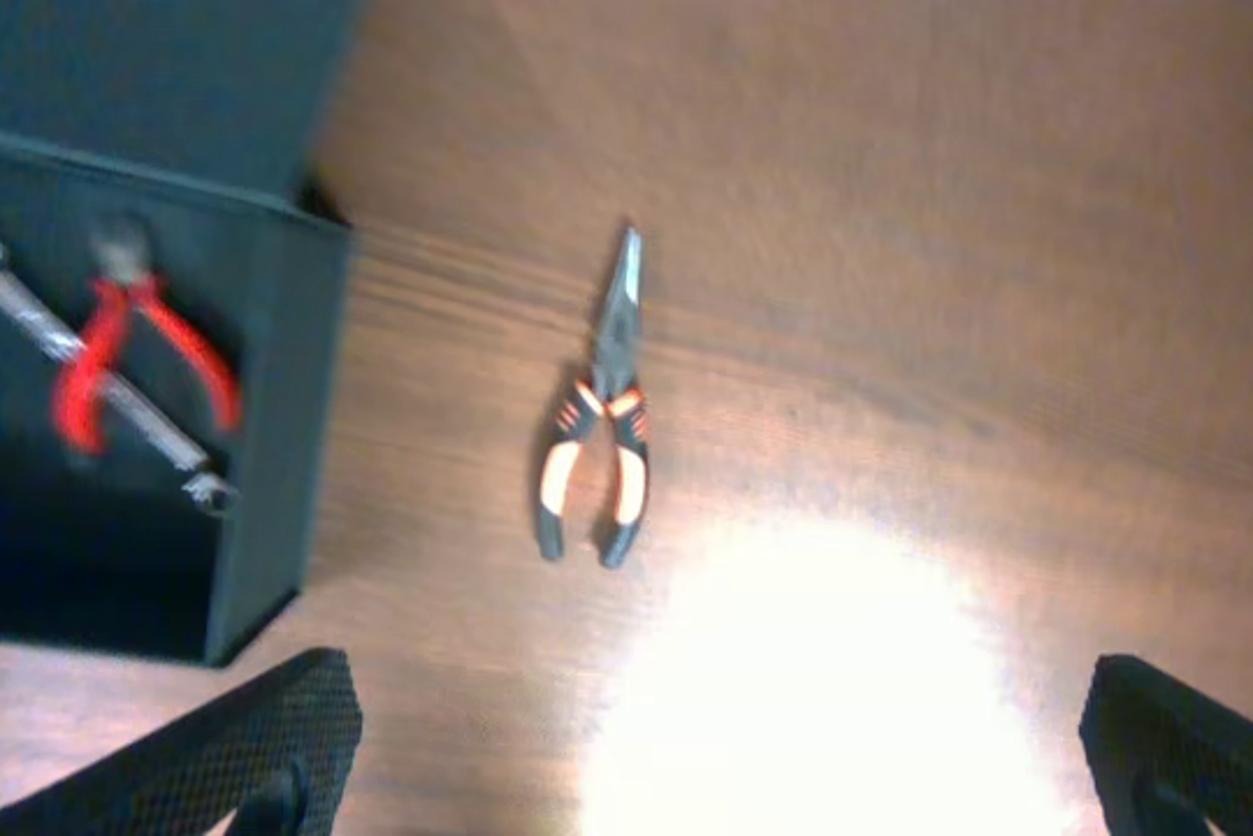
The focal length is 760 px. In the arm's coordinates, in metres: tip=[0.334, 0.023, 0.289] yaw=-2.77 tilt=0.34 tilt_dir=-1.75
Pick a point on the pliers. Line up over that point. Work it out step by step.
Pliers: pixel (611, 393)
Spot straight below the gripper: (619, 405)
Gap right in the picture: about -0.004 m
Gap up in the picture: about 0.006 m
Picture right, in the arm's axes = (cos(yaw), sin(yaw)) = (cos(-2.77), sin(-2.77)) = (-0.932, -0.363)
Picture up, in the arm's axes = (-sin(yaw), cos(yaw)) = (0.363, -0.932)
Move = gap right * picture right + gap up * picture up = -0.004 * (-0.932, -0.363) + 0.006 * (0.363, -0.932) = (0.006, -0.004) m
Target = tip + move = (0.334, 0.023) + (0.006, -0.004) = (0.340, 0.019) m
Length of the move = sqrt(0.006^2 + (-0.004)^2) = 0.007 m
Lined up already (within 0.02 m)? 0.007 < 0.02, so yes
